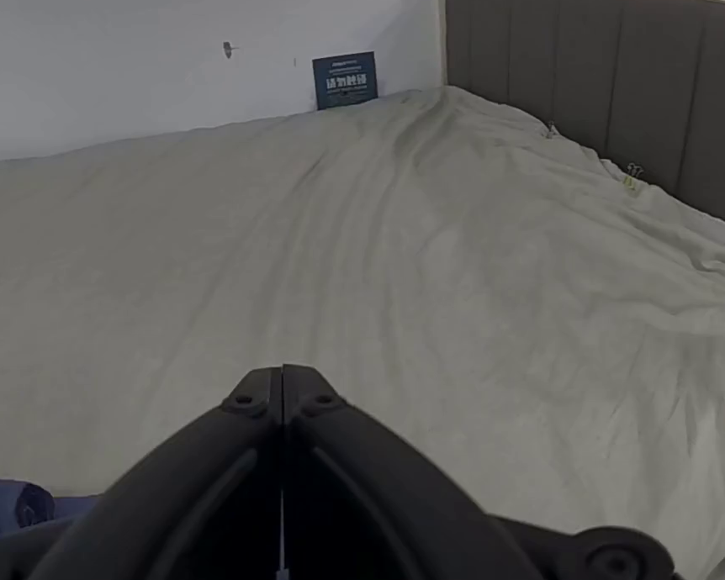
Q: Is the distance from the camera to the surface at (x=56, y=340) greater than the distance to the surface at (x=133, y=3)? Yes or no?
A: no
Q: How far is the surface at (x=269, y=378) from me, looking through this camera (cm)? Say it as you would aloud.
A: eleven centimetres
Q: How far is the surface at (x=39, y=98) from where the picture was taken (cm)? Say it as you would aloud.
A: ninety-seven centimetres
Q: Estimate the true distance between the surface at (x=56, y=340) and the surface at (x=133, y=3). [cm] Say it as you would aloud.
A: ninety-two centimetres
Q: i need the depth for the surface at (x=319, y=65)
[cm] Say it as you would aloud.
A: one hundred seventeen centimetres
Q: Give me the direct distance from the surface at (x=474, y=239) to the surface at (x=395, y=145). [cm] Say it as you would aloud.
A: thirty-three centimetres
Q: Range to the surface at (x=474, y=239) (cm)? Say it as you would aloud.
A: sixty centimetres
